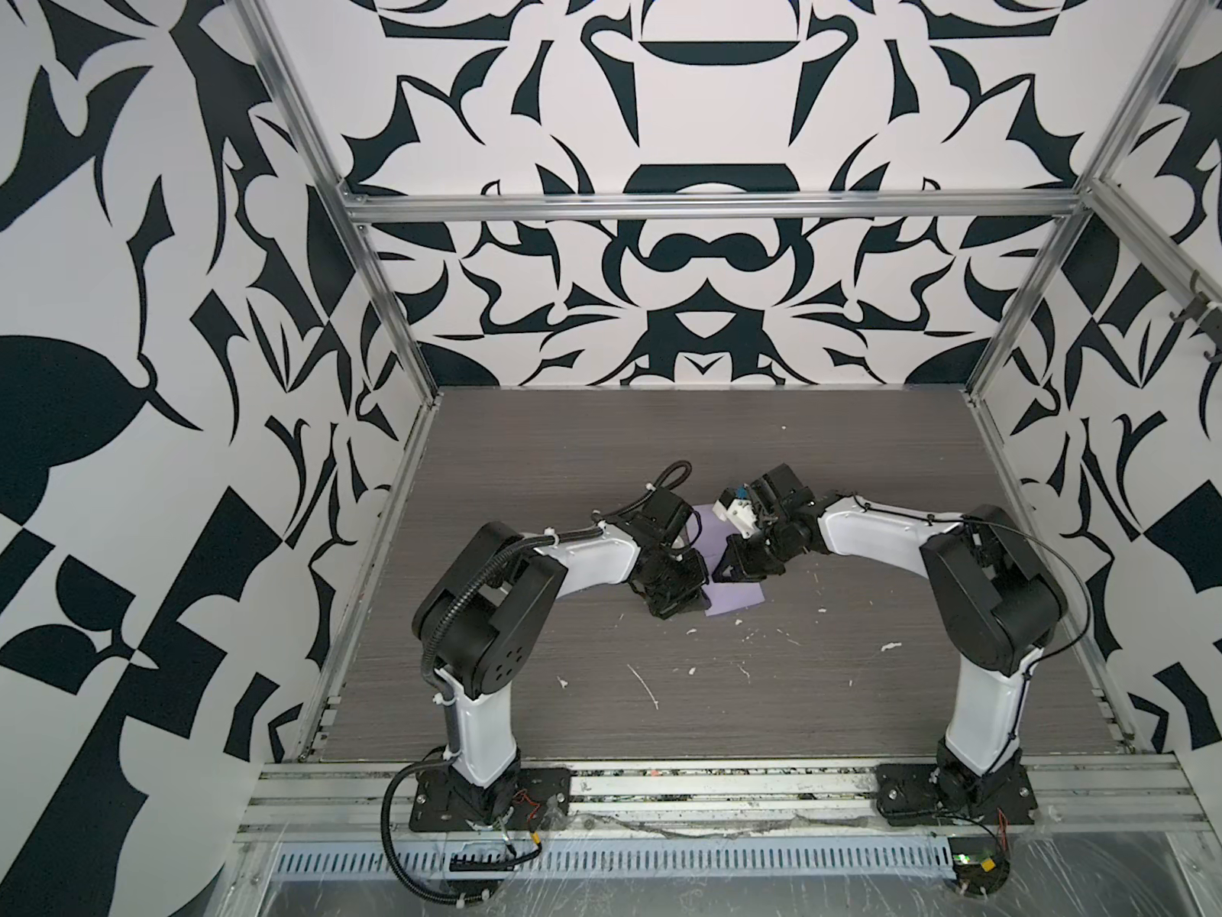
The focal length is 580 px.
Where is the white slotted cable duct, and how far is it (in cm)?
(328, 858), 71.7 cm
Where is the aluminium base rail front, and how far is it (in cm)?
(287, 801), 76.5 cm
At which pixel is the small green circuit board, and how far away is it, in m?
(982, 863), 0.717 m
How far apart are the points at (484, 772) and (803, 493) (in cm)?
51.1
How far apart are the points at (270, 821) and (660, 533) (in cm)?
61.5
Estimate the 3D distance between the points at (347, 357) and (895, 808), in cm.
108.6
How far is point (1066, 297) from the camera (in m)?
1.01
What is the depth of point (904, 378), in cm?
128.5
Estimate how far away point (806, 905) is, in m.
0.69
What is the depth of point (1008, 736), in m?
0.62
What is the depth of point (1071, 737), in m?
0.81
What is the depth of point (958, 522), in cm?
56.3
